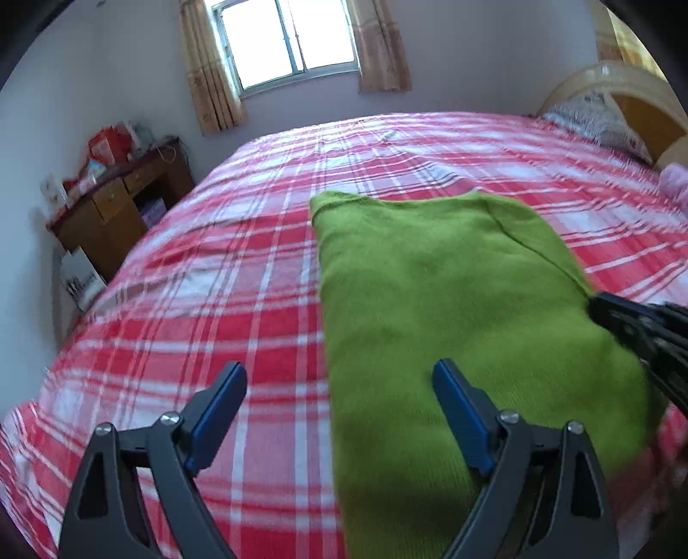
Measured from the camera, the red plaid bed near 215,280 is 0.26 m away.
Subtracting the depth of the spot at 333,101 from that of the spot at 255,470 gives -1.47 m.
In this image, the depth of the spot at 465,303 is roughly 0.13 m.
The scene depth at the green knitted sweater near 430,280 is 0.15 m.
